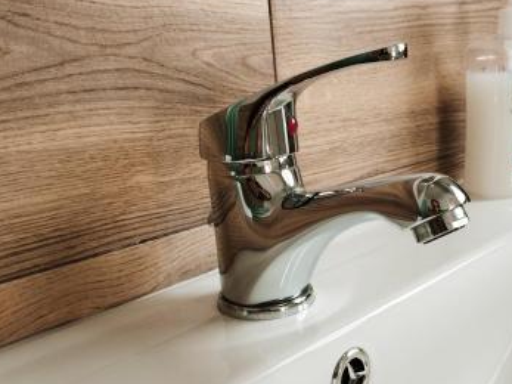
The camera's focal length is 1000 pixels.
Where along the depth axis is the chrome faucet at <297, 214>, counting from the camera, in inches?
roughly 21.9 in
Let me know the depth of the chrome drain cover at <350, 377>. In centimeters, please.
roughly 57.4 cm
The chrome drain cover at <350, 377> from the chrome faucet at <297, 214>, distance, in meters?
roughly 0.099 m
